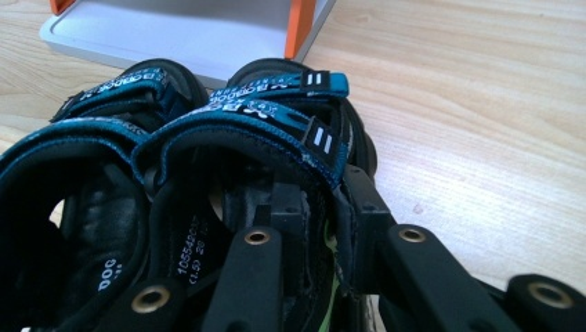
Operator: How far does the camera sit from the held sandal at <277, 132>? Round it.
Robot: About 9 centimetres.
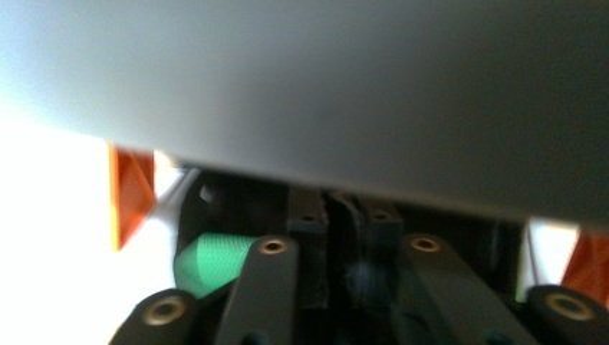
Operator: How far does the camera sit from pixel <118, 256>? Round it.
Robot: About 19 centimetres.
